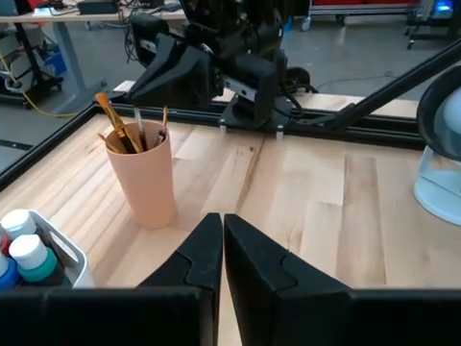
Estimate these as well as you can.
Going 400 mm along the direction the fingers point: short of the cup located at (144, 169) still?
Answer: no
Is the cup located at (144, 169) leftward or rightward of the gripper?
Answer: left
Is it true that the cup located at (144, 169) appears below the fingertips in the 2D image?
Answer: no
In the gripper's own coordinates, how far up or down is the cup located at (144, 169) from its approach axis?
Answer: down 59 mm
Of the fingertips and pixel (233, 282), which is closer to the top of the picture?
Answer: the fingertips
